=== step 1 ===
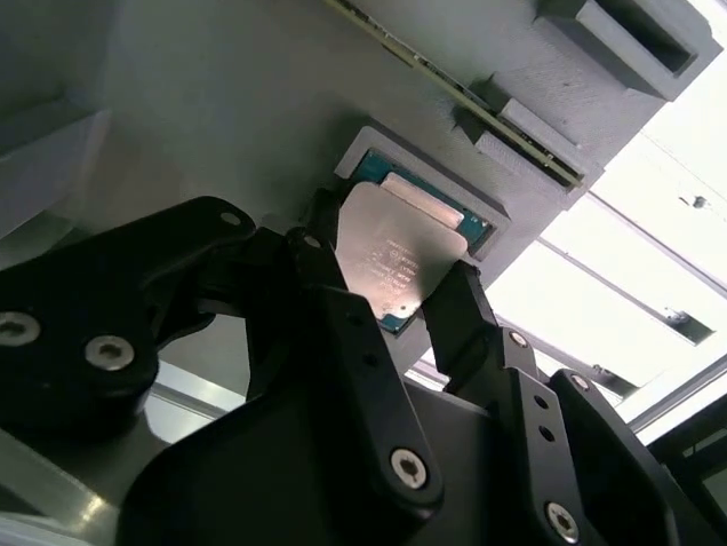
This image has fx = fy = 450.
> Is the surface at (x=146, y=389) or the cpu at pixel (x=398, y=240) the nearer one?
The surface at (x=146, y=389)
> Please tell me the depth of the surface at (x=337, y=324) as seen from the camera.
Approximately 0.082 metres
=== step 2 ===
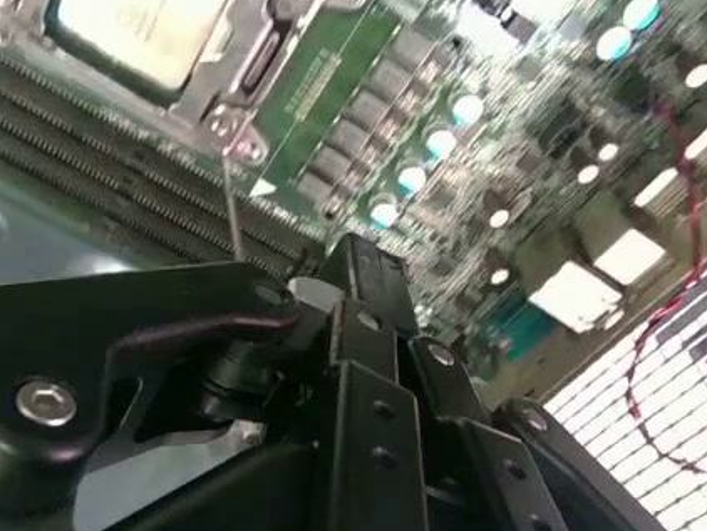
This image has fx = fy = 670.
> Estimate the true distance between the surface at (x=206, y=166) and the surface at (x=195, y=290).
Approximately 0.124 metres
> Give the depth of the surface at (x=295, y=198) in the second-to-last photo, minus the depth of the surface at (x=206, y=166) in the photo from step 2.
-0.062 metres
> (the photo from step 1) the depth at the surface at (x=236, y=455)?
Approximately 0.061 metres
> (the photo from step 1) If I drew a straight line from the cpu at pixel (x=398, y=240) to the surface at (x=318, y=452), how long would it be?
Approximately 0.087 metres
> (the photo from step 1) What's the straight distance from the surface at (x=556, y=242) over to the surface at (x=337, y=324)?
Approximately 0.119 metres
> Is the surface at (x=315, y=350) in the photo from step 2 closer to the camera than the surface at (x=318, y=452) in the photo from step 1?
No
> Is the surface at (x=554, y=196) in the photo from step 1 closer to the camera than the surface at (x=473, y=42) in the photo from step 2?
Yes
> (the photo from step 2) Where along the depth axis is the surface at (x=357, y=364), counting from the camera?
Approximately 0.098 metres
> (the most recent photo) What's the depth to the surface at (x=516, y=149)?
Approximately 0.210 metres
